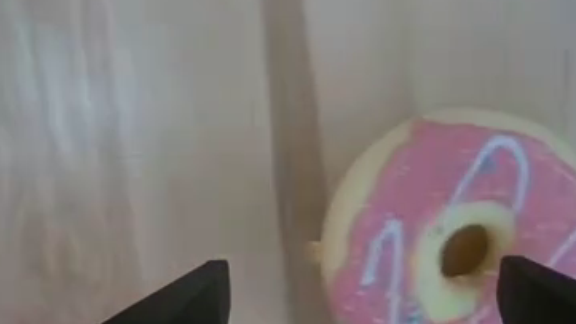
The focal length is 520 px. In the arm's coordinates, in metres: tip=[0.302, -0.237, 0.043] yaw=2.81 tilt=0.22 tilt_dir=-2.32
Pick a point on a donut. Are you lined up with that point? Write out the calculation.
Donut: at (468, 190)
Where the gripper would land: (352, 243)
Offset right in the picture ≈ 0.031 m
Offset up in the picture ≈ 0.014 m
Picture right, in the arm's axes = (cos(yaw), sin(yaw)) = (cos(2.81), sin(2.81)) = (-0.946, 0.326)
Picture up, in the arm's axes = (-sin(yaw), cos(yaw)) = (-0.326, -0.946)
Move = offset right × picture right + offset up × picture up = 0.031 × (-0.946, 0.326) + 0.014 × (-0.326, -0.946) = (-0.034, -0.003) m
New position = tip + move = (0.302, -0.237) + (-0.034, -0.003) = (0.268, -0.240) m
Length of the move = √((-0.034)² + (-0.003)²) = 0.034 m
Lined up (within 0.02 m)? 0.034 ≥ 0.02, so no
